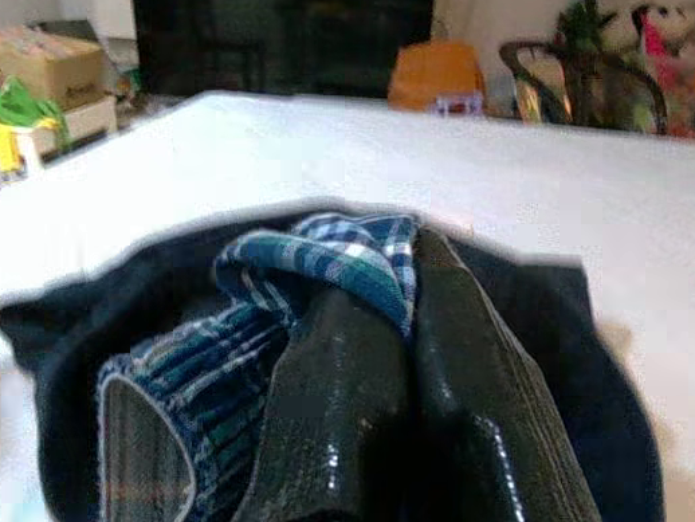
- Is pixel [11, 408] in front of pixel [132, 311], as seen from the camera?
- No
- Camera distance of pixel [375, 352]? (in cm)
- Roughly 6 cm
- Depth of pixel [244, 270] from the viewer? (in cm)
- Roughly 9 cm
